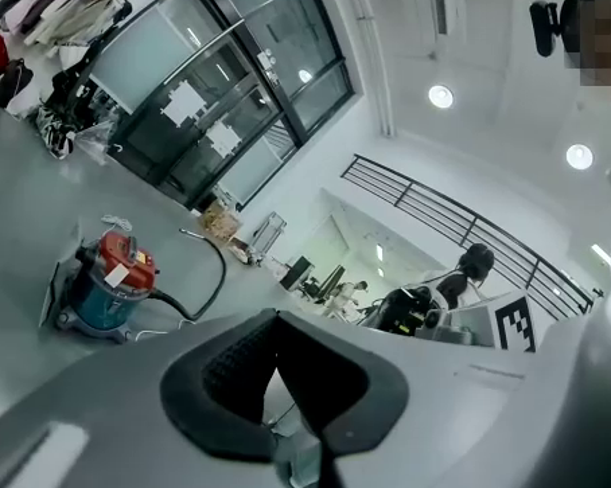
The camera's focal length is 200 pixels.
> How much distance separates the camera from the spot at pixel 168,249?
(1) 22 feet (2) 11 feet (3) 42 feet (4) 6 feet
(4)
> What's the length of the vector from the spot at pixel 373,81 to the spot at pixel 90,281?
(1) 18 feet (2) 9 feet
(1)
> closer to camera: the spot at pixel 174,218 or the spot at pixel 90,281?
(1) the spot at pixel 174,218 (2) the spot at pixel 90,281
(2)
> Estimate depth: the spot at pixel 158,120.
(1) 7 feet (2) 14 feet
(1)
